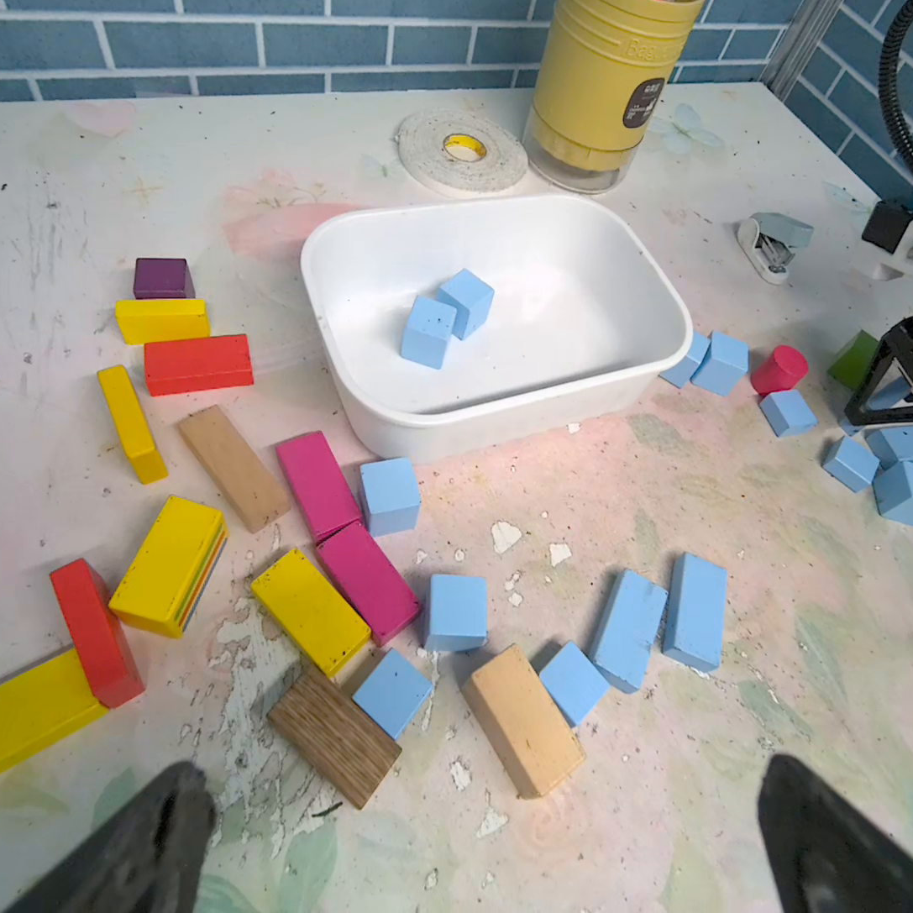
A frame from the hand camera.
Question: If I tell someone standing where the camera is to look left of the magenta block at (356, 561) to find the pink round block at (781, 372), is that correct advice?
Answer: No

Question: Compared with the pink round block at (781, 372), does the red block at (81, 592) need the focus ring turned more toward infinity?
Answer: No

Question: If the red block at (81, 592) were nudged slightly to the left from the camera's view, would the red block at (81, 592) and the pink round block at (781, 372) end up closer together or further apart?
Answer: Further apart

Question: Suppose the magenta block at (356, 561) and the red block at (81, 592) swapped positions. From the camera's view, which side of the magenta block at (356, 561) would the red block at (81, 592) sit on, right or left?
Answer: Right

